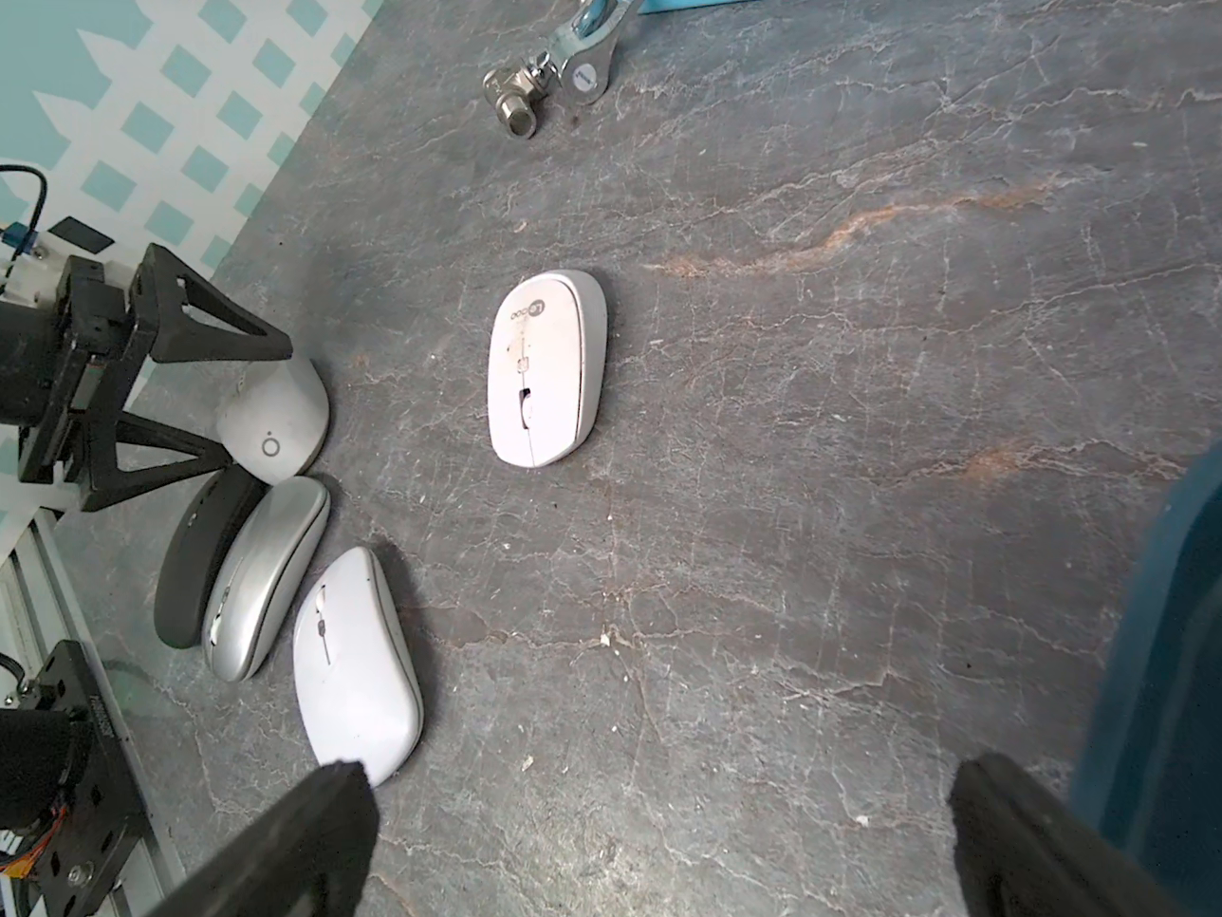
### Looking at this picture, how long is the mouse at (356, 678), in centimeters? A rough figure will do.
That's around 10 cm.

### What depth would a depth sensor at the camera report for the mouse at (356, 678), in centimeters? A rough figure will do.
28 cm from the camera.

